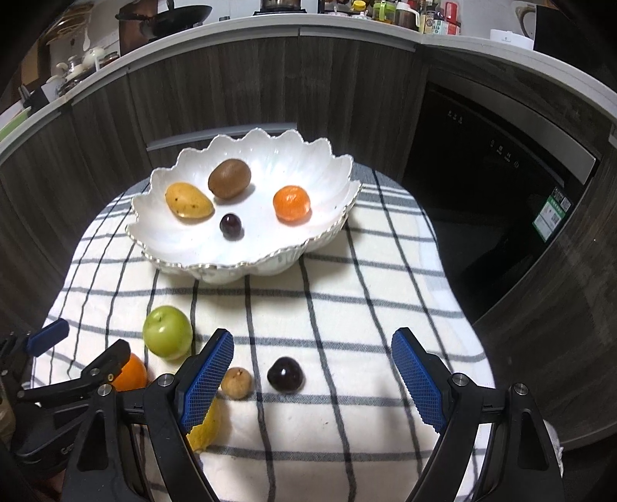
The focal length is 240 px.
farther from viewpoint the surface at (378, 329) vs the surface at (172, 231) = The surface at (172, 231).
distance camera to the surface at (316, 284) = 24.9 cm.
estimated depth of the surface at (315, 251) = 27.6 cm.
the surface at (394, 169) z-depth = 82.9 cm.
range to the surface at (301, 457) = 14.2 cm.
distance camera to the surface at (401, 166) = 81.5 cm.
Euclidean the surface at (301, 457)–the surface at (316, 284) = 16.9 cm.
